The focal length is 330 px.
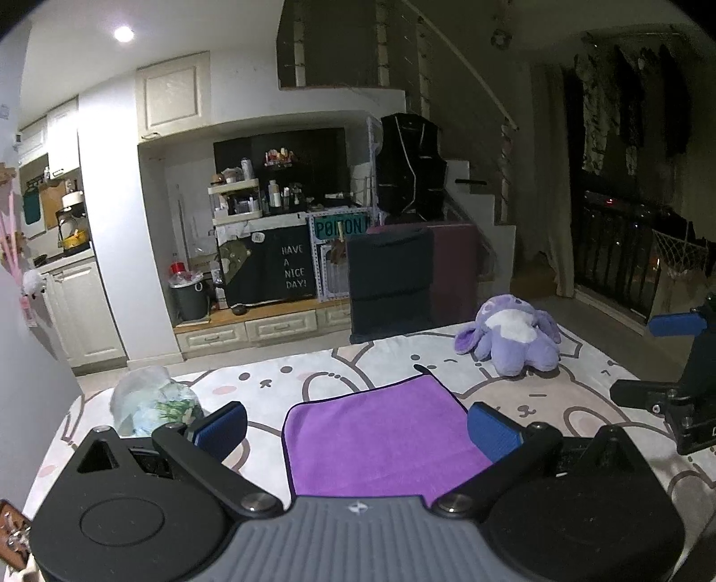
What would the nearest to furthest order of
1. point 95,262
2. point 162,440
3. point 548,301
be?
point 162,440 → point 95,262 → point 548,301

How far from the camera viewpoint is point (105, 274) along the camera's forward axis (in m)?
1.71

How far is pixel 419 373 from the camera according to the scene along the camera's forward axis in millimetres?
619

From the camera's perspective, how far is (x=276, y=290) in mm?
2189

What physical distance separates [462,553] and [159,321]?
233.0cm

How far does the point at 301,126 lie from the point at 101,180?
1.38 meters

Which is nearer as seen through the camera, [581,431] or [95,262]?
[581,431]

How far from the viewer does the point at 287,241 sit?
206.1 centimetres

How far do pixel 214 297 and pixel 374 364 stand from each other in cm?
192.5

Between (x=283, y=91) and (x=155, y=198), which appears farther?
(x=155, y=198)

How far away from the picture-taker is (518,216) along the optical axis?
2736 millimetres

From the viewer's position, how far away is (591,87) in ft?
4.14

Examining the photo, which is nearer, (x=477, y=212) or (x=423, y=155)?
(x=423, y=155)

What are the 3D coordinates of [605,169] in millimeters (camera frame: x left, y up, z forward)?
(-2116, 1335, 2018)

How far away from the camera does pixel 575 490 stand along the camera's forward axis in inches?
2.12

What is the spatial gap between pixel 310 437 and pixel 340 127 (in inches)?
90.37

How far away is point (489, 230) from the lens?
230.5 cm

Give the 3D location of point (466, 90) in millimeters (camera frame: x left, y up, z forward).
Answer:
(-767, 1652, 1818)

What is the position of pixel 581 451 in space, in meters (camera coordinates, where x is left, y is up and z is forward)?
(-0.070, -0.039, 0.081)

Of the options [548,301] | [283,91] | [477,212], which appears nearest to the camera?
[283,91]

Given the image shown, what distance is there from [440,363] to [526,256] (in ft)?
9.44

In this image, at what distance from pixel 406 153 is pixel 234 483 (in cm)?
214.2

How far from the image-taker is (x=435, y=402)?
1.747 feet
